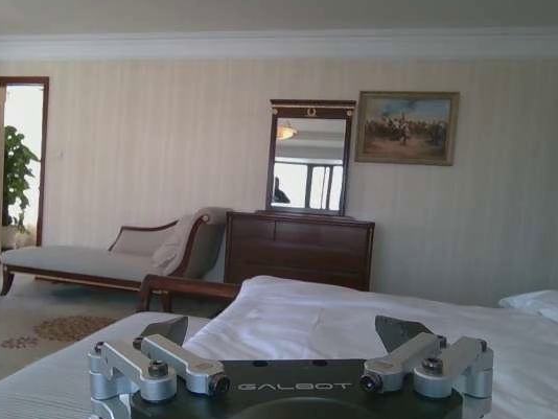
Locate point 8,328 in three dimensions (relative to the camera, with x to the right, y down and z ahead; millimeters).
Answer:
(-1796, 790, 2593)

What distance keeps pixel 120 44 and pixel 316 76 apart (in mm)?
1902

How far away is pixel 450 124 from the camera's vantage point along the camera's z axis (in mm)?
3482

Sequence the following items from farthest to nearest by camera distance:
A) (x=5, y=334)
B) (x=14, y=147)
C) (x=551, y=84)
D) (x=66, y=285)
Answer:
(x=14, y=147) → (x=66, y=285) → (x=551, y=84) → (x=5, y=334)

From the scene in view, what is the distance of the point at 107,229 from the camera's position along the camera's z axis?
12.979ft

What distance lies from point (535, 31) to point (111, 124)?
3.726 m

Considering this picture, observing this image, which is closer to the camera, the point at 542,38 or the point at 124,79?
the point at 542,38

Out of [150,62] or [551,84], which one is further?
[150,62]

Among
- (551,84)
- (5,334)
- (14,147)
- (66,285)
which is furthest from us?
(14,147)

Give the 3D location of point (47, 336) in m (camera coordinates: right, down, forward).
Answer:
(-1.481, 0.815, 2.510)

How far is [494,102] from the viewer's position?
11.283 ft

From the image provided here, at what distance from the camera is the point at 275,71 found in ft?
12.197

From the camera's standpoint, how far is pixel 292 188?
365.2cm

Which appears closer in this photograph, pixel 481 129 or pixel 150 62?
pixel 481 129

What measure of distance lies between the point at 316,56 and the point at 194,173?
1498mm

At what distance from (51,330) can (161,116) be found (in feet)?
7.027

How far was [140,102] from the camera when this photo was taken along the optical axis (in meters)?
3.913

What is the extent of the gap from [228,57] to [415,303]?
3009mm

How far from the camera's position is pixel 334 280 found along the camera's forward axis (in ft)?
10.312

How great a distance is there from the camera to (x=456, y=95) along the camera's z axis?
347.6cm

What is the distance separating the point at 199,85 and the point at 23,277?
262.8 centimetres

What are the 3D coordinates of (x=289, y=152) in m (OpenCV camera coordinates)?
(0.090, -0.503, 3.652)

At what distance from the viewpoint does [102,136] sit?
3.971 m
